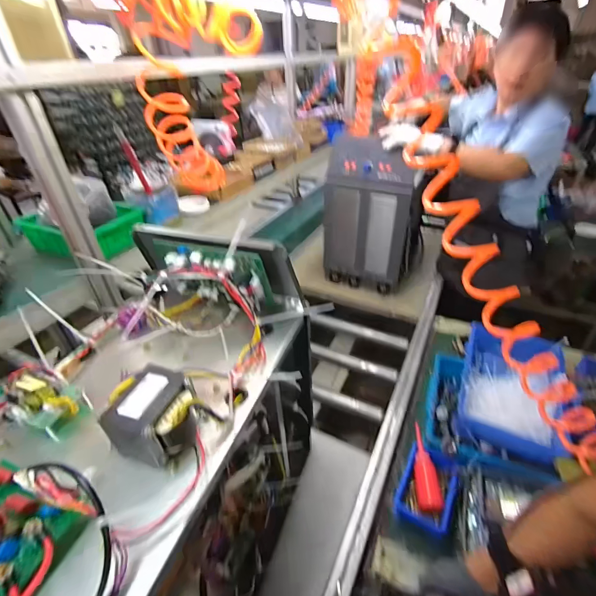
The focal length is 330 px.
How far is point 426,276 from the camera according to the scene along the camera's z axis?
4.487 ft

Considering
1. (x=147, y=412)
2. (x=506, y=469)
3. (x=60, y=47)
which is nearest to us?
(x=147, y=412)

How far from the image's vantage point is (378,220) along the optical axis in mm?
1138

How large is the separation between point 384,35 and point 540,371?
1594mm

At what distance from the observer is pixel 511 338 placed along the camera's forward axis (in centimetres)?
47.5

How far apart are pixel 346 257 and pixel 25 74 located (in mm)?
985

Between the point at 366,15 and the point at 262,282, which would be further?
the point at 366,15

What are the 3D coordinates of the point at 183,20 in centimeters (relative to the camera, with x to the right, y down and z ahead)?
(-19.1, -46.4, 55.2)

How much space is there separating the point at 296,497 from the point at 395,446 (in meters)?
0.274

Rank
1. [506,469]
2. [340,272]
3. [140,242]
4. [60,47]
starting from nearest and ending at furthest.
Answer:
[140,242], [506,469], [60,47], [340,272]

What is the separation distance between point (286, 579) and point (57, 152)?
0.860 metres

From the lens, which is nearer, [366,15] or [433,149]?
[433,149]

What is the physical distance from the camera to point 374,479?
30.06 inches

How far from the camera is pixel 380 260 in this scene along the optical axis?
1.223 meters

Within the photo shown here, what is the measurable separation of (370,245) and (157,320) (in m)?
0.843

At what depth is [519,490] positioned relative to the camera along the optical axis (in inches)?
26.19

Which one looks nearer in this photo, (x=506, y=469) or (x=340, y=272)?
(x=506, y=469)

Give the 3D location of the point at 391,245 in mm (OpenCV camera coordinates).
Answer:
(334, -190, 1173)

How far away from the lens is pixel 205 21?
584 millimetres

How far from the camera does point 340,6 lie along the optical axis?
50.73 inches

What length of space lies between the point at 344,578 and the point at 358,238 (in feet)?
3.087

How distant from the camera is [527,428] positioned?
715 mm

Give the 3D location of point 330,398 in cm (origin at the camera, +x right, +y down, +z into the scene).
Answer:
(9.2, 27.6, 94.3)
